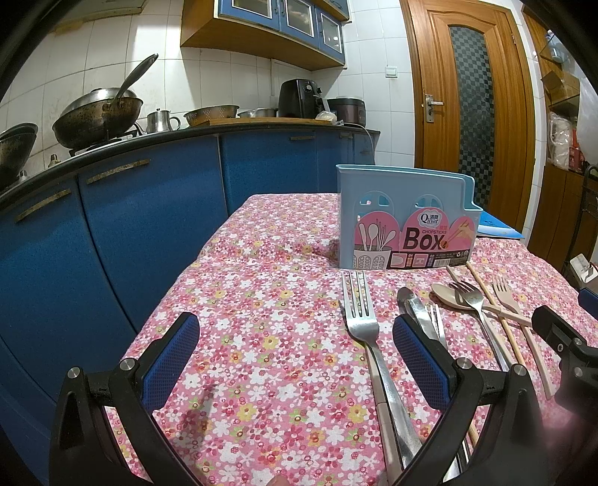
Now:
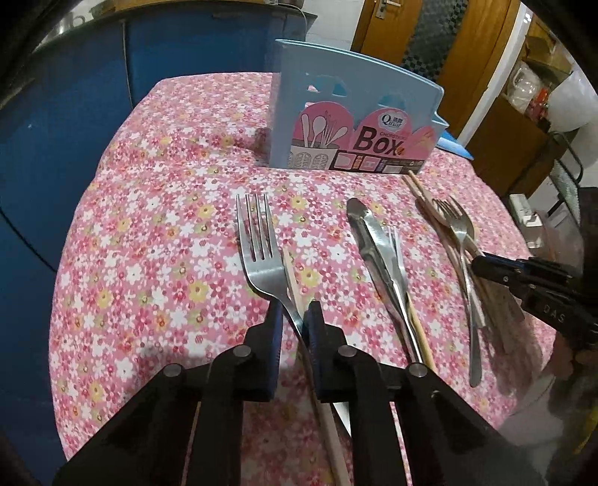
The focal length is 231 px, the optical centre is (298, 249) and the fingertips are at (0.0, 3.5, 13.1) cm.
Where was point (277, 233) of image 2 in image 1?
[339, 311]
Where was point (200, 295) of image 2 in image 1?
[271, 345]
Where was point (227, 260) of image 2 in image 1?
[297, 325]
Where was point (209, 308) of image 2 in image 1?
[276, 353]
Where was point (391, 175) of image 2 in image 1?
[440, 268]
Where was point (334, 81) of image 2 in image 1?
[379, 194]
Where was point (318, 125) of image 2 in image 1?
[372, 231]
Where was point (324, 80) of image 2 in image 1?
[372, 194]
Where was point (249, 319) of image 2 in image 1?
[305, 364]
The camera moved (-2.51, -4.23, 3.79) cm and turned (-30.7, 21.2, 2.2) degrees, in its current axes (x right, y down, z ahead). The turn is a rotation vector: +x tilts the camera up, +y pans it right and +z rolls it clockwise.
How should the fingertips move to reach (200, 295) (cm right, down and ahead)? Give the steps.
Same point in image 1: (271, 345)
Lens distortion: small
Without the rotation = (271, 345) rotated by (30.7, -21.2, -2.2) degrees = (181, 221)
Shift in y = 221 - 295 = -74 px
Pixels from centre = 221 - 249 = -28 px
Depth = (focal length * move down - pixels from centre * move ahead) / shift = (231 * (-4.23) - (-28) * 3.79) / (-74) = (-977.13 - (-106.12)) / (-74) = -871.01 / (-74) = 11.8 cm
Right of the camera: about -5.4 cm
Down from the camera: about 2.6 cm
From the fingertips = (right, down, depth) - fingertips = (-5.4, 2.6, 11.8) - (0.0, 3.5, 13.1) = (-5.4, -0.9, -1.3) cm
Between the fingers? no
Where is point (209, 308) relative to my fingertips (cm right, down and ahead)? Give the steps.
Same point in image 1: (276, 353)
Lens distortion: small
Without the rotation = (276, 353) rotated by (30.7, -21.2, -2.2) degrees = (188, 228)
Shift in y = 228 - 308 = -80 px
Pixels from centre = 228 - 249 = -21 px
Depth = (focal length * move down - pixels from centre * move ahead) / shift = (231 * (-4.23) - (-21) * 3.79) / (-80) = (-977.13 - (-79.59)) / (-80) = -897.54 / (-80) = 11.2 cm
Right of the camera: about -4.7 cm
Down from the camera: about 3.1 cm
From the fingertips = (right, down, depth) - fingertips = (-4.7, 3.1, 11.2) - (0.0, 3.5, 13.1) = (-4.7, -0.4, -1.9) cm
Between the fingers? maybe
